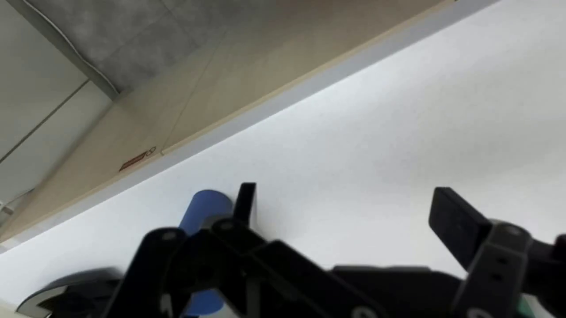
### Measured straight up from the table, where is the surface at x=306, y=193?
Its height is 0 millimeters.

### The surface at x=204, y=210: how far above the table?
It's 42 millimeters up.

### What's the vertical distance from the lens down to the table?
The camera is at 322 millimeters.

